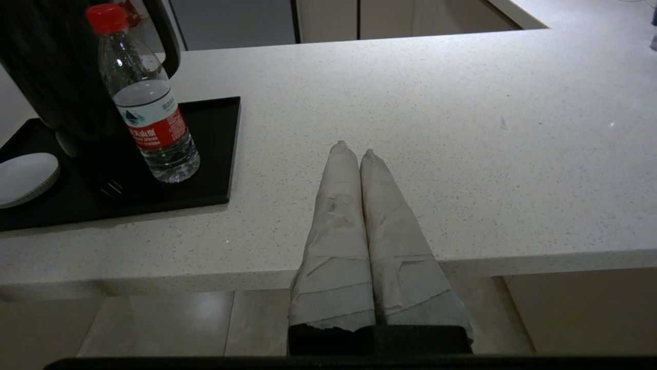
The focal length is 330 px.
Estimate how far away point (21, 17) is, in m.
0.327
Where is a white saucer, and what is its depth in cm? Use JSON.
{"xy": [31, 171], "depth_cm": 46.5}
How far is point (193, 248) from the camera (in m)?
0.372
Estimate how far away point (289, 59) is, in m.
0.713
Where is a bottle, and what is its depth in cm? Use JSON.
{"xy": [135, 78], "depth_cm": 35.6}
